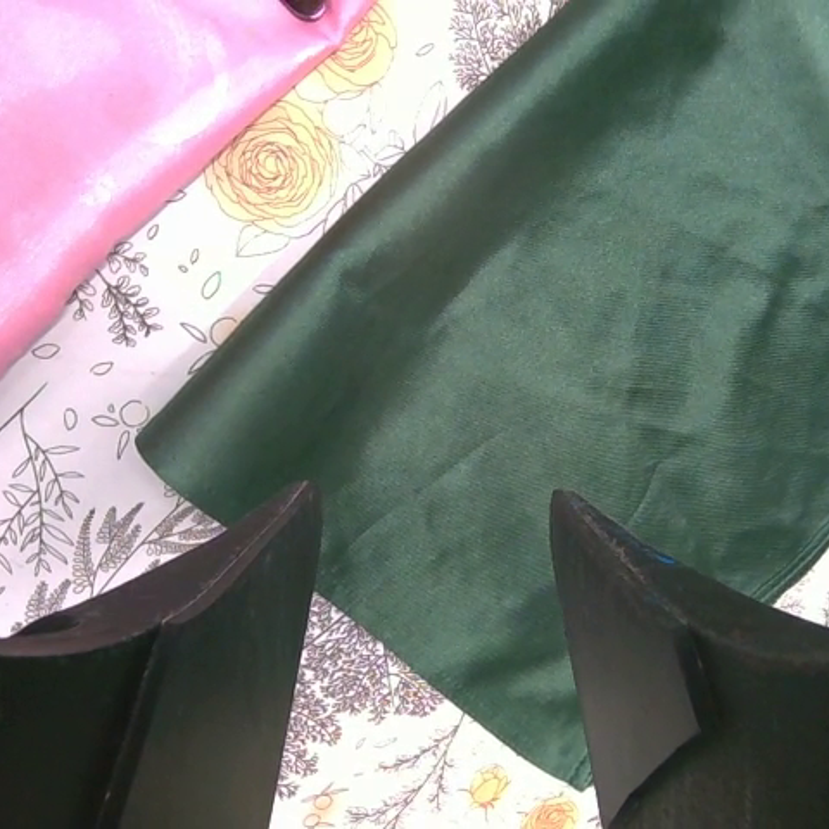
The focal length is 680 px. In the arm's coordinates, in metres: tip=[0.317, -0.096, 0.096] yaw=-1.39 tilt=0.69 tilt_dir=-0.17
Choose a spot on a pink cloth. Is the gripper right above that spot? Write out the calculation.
Pink cloth: at (59, 116)
Spot straight below the gripper: (371, 423)
Offset right in the picture ~ -0.081 m
Offset up in the picture ~ 0.088 m
Picture right, in the arm's axes = (cos(yaw), sin(yaw)) = (cos(-1.39), sin(-1.39)) = (0.180, -0.984)
Picture up, in the arm's axes = (-sin(yaw), cos(yaw)) = (0.984, 0.180)
Move = offset right * picture right + offset up * picture up = -0.081 * (0.180, -0.984) + 0.088 * (0.984, 0.180) = (0.072, 0.096) m
Target = tip + move = (0.317, -0.096) + (0.072, 0.096) = (0.389, 0.000) m
Distance to move = sqrt(0.072**2 + 0.096**2) = 0.120 m
Lined up (within 0.02 m)? 0.120 >= 0.02, so no
